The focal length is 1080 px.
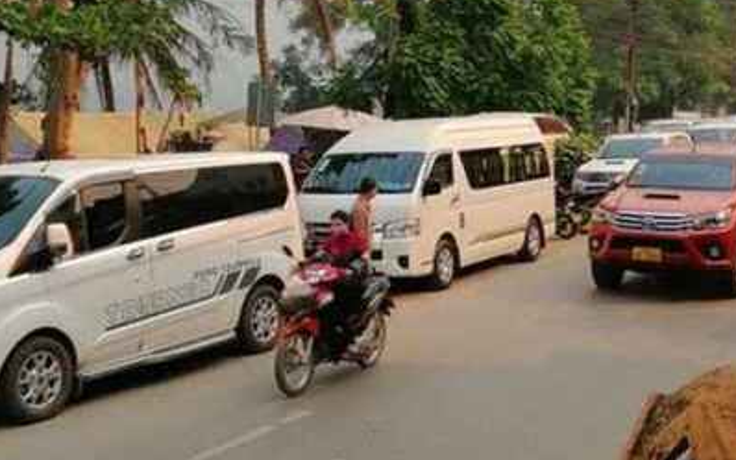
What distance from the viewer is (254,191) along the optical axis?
9.98 metres

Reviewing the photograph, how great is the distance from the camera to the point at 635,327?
1061cm

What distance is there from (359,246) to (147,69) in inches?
653

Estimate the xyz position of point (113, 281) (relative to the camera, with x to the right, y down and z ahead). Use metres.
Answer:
(-1.94, 0.39, 8.18)

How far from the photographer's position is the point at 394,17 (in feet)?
75.5

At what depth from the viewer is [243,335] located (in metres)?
9.59

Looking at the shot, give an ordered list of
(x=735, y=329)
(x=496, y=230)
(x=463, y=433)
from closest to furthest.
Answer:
(x=463, y=433)
(x=735, y=329)
(x=496, y=230)

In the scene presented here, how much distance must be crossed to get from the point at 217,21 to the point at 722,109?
4870cm

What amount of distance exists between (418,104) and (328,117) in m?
2.26

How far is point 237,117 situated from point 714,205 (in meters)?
20.6

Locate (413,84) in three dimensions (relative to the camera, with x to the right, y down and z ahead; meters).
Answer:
(0.93, -2.99, 21.97)

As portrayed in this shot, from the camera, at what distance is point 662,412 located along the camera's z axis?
3.16 m

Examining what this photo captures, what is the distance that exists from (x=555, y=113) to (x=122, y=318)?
59.0ft

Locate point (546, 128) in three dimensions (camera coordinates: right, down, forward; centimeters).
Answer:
(385, -220, 2325)

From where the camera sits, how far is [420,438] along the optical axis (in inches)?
272

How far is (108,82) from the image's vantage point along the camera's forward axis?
95.1ft

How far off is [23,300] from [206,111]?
2506 centimetres

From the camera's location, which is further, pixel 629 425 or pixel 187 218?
pixel 187 218

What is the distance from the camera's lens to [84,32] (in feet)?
45.0

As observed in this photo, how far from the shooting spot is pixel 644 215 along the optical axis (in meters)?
12.1

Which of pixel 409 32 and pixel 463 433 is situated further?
pixel 409 32

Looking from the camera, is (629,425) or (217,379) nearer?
(629,425)

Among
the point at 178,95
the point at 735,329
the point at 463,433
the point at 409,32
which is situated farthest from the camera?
the point at 409,32
